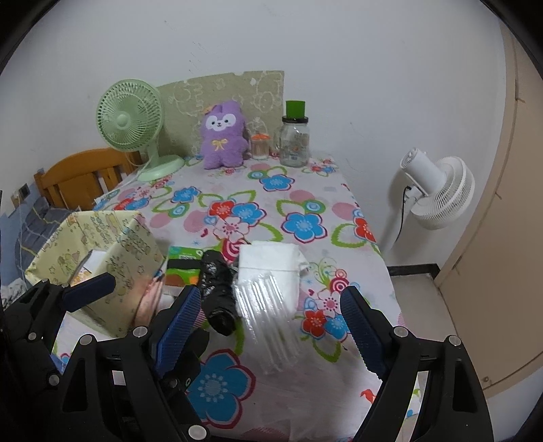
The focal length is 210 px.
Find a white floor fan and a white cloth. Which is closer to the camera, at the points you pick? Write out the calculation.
White floor fan: at (440, 195), depth ≈ 48.6 cm
White cloth: at (283, 260), depth ≈ 23.5 cm
Comparison: 23.5 < 48.6
Closer to the camera: white cloth
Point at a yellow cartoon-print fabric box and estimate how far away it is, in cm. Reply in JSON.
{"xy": [132, 255], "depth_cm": 22.3}
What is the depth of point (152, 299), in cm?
22.3
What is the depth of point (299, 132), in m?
0.502
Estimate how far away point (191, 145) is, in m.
0.660
